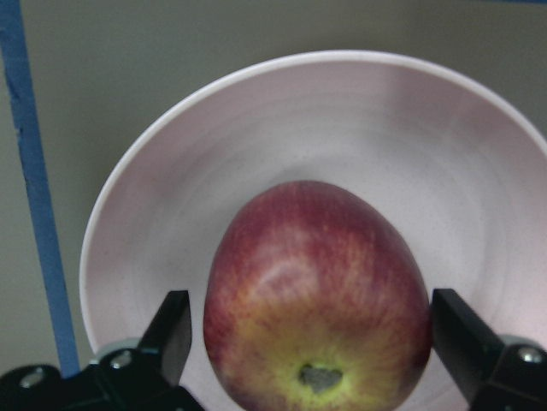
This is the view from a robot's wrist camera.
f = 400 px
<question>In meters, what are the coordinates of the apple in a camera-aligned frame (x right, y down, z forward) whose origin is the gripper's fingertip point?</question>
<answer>(-0.002, -0.008, -0.056)</answer>
